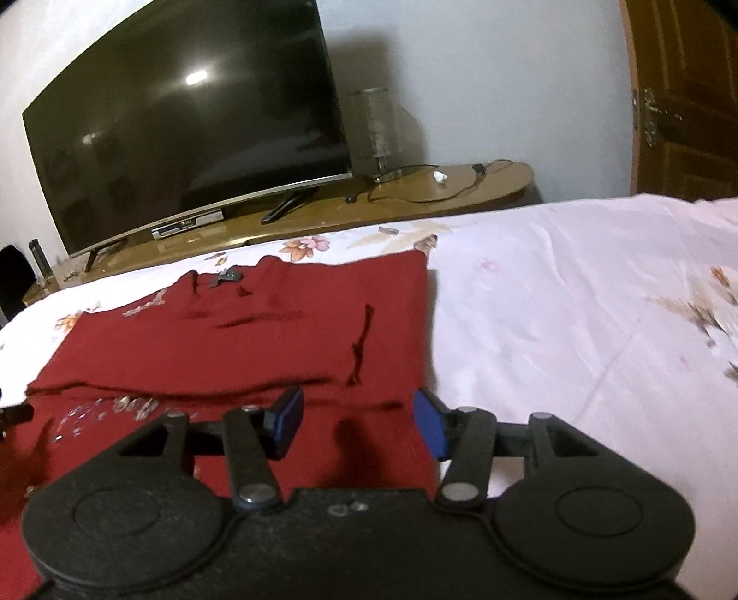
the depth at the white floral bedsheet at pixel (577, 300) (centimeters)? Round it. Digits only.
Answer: 24
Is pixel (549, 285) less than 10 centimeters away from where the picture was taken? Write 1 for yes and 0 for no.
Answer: 0
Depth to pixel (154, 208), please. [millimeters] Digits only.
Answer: 879
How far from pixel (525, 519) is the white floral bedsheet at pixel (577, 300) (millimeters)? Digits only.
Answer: 249
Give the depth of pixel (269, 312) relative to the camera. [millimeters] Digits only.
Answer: 297
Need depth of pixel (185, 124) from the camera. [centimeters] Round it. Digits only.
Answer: 73
